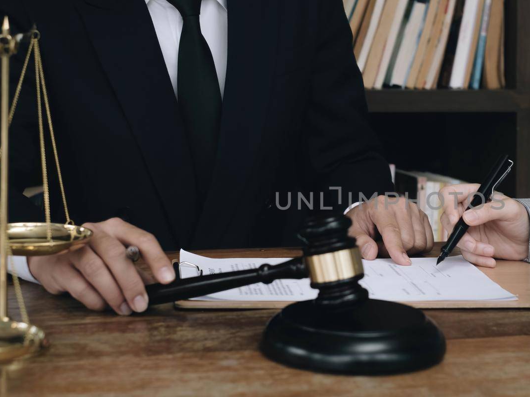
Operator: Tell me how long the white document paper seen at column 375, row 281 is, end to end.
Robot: approx. 26.9 centimetres
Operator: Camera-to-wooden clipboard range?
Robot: approx. 83.0 centimetres
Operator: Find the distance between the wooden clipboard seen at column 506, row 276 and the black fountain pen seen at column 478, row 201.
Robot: approx. 10.1 centimetres
